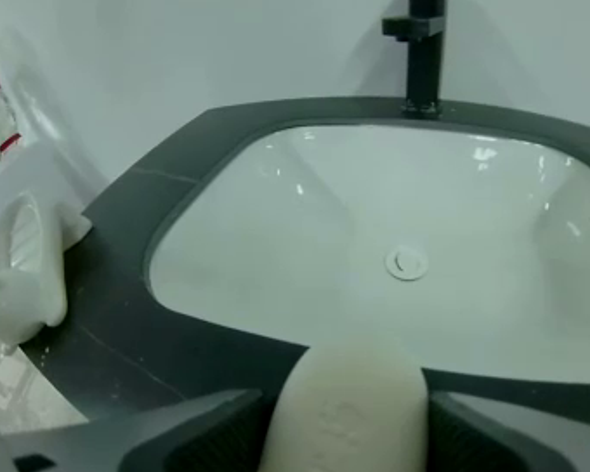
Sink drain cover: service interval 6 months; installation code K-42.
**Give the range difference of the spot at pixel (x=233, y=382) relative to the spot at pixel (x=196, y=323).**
-0.032 metres.

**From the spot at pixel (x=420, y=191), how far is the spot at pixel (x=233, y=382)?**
Best guess: 0.286 metres.

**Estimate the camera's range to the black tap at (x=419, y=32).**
It's roughly 0.165 metres from the lens.

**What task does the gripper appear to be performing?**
Holding a pale object near the sink

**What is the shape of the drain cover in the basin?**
Round

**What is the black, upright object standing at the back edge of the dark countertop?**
A tap

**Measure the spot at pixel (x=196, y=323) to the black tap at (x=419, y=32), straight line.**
Best guess: 0.262 metres.

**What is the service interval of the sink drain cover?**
6 months

